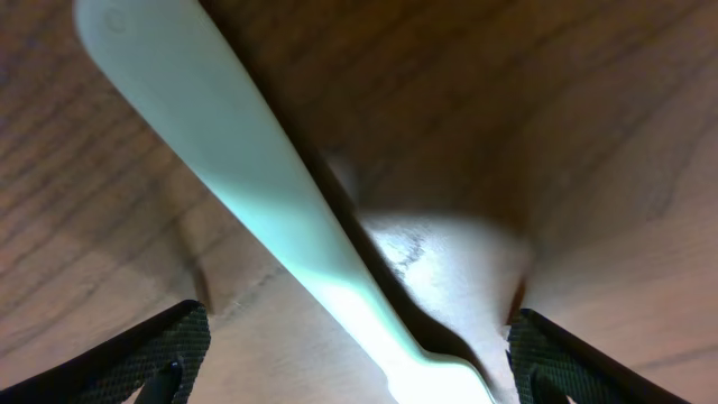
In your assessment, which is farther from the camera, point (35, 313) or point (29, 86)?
point (35, 313)

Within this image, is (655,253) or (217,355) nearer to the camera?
(655,253)

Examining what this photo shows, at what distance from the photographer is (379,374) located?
0.362 feet

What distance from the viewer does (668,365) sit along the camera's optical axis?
105mm

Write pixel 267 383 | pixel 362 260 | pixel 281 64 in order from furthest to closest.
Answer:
pixel 267 383, pixel 362 260, pixel 281 64

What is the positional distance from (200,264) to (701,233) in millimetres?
123

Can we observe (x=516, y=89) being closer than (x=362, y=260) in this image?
Yes

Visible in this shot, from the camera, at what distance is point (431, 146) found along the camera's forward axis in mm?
77

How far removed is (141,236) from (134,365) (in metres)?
0.034

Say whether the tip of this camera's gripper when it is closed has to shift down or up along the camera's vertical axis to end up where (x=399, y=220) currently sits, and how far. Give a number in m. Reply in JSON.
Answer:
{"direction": "up", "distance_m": 0.030}

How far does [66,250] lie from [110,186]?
0.026m

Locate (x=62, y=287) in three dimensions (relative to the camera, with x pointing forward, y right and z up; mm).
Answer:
(99, -81, -24)

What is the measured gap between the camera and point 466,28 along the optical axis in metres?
0.067

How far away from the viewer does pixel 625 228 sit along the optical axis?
0.279ft

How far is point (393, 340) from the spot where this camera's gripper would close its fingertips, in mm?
10

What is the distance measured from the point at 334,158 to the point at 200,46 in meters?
0.033

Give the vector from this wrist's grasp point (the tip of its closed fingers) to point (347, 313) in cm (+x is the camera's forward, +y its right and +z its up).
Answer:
(-0.6, -0.2, 0.7)

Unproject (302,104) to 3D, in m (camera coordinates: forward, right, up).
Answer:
(0.074, -0.011, 0.020)

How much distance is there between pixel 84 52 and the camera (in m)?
0.071

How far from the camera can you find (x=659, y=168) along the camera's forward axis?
0.078 m

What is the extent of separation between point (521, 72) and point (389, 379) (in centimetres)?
8.8

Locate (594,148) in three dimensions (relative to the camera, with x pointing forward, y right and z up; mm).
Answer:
(76, 50, 11)

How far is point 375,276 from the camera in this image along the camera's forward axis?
94 mm

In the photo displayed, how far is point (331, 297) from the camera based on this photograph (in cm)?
8.7

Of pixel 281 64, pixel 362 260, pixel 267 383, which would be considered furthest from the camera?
pixel 267 383

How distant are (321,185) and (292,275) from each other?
27 millimetres

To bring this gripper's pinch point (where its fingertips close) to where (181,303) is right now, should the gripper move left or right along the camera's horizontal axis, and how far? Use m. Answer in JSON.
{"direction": "left", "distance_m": 0.044}
